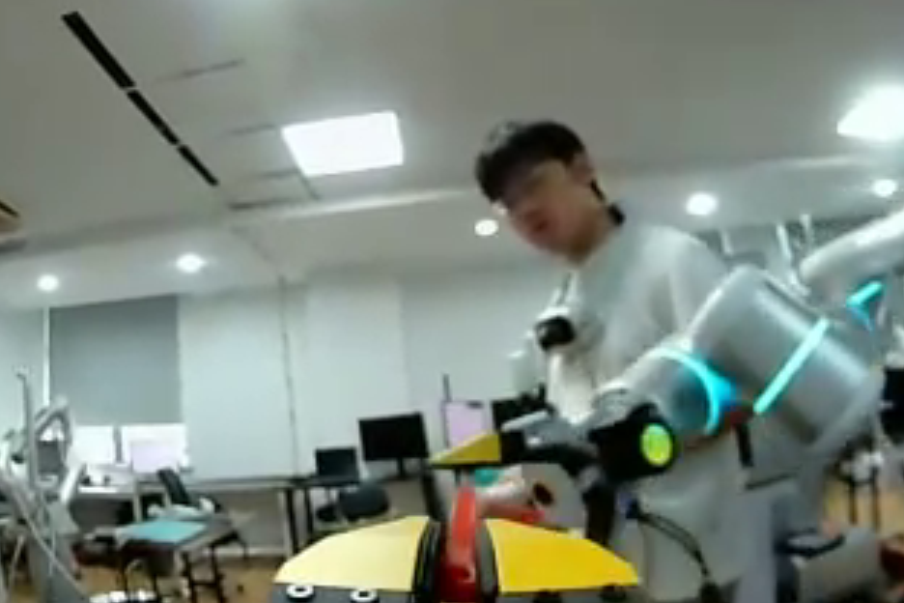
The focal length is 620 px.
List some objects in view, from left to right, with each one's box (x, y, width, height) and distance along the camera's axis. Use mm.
- black computer monitor: [313, 446, 46, 38]; 4248 mm
- black office chair: [316, 481, 75, 52]; 2917 mm
- black computer monitor: [359, 412, 70, 52]; 4311 mm

